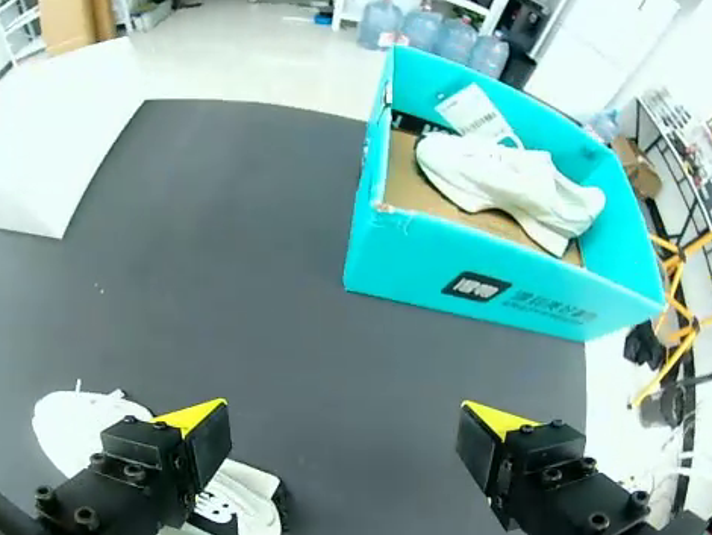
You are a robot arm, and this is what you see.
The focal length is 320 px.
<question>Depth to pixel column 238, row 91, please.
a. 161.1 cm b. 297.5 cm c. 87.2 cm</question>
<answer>a</answer>
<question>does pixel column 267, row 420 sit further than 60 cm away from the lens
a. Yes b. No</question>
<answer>b</answer>
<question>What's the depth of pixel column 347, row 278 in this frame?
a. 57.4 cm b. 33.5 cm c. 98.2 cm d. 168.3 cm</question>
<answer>b</answer>
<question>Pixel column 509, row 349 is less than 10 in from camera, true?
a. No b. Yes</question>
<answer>a</answer>
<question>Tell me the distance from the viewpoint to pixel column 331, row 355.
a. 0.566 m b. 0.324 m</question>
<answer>b</answer>
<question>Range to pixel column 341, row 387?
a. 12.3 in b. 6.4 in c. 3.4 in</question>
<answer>a</answer>
